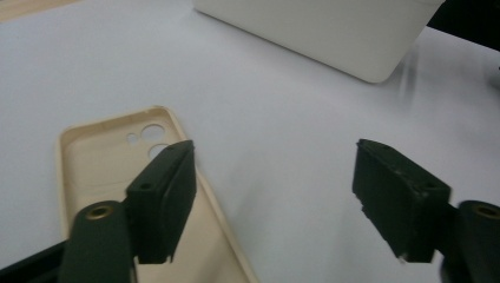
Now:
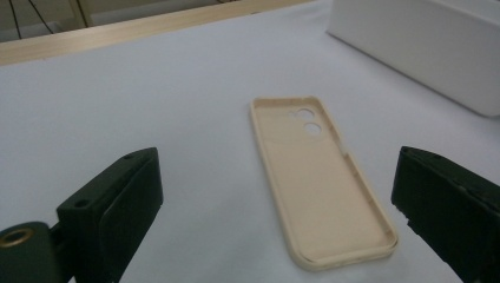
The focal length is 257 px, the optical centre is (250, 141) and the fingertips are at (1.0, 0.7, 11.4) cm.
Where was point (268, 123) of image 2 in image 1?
[90, 160]
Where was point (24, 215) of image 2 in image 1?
out of view
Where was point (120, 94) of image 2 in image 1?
out of view
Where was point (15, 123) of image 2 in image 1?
out of view
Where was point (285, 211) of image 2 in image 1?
out of view
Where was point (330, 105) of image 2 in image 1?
[190, 110]
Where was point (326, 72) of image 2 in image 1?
[188, 64]
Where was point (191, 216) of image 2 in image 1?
out of view
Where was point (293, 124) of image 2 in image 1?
[131, 153]
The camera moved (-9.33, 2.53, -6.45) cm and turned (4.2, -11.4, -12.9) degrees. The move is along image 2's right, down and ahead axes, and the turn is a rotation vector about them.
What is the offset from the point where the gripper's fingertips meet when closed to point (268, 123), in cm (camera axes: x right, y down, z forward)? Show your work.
In image 1: (90, 160)
Lens distortion: small
With the camera's turn undone = (90, 160) rotated by (-4.2, 11.4, 12.9) degrees = (151, 149)
Disparity in x = 151 - 268 = -117 px
Pixels from centre = 151 - 250 = -99 px
Depth = (focal length * move right - pixels from centre * move ahead) / disparity = (257 * (-9.33) - (-99) * (-6.45)) / (-117) = (-2397.81 - 638.55) / (-117) = -3036.36 / (-117) = 26.0 cm
Right of the camera = (x - centre x) * depth / focal length = (268 - 250) * 26.0 / 257 = 1.8 cm
Down from the camera = (y - centre y) * depth / focal length = (123 - 141) * 26.0 / 257 = -1.8 cm
Offset = (right, down, depth) - fingertips = (1.8, -1.8, 26.0) - (1.0, 0.7, 11.4) = (0.8, -2.5, 14.6) cm
Would the fingertips close on that exact spot? no
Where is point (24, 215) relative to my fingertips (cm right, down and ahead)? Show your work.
In image 1: out of view, so can't triangulate
Estimated depth ~ 17.0 cm
Right of the camera ~ -15.1 cm
Down from the camera ~ 4.9 cm
Offset = (right, down, depth) - fingertips = (-15.1, 4.9, 17.0) - (1.0, 0.7, 11.4) = (-16.1, 4.2, 5.6) cm
Would the fingertips close on that exact spot? no
